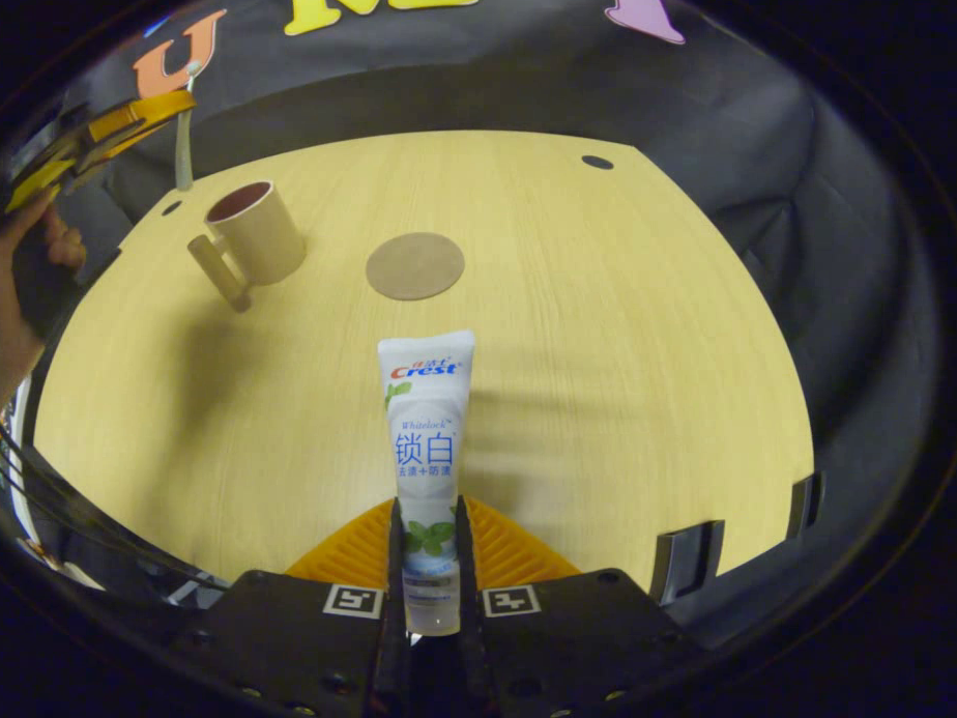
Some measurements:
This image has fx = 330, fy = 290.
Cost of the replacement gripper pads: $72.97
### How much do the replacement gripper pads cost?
$72.97

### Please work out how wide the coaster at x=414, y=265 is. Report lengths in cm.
about 8.9 cm

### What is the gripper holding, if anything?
A tube of Crest toothpaste

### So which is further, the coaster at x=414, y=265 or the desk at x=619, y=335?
the coaster

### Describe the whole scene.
A wide-angle view looks out over a light wood-coloured table with a few everyday items on or above it, including a mug and a flat round disc. Dark sheeting surrounds the table, with colourful letters along the top. A gripper is at the bottom of the view, and part of a person's hand shows at the left edge.

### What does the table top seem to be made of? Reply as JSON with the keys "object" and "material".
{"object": "table top", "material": "wood or wood-effect laminate"}

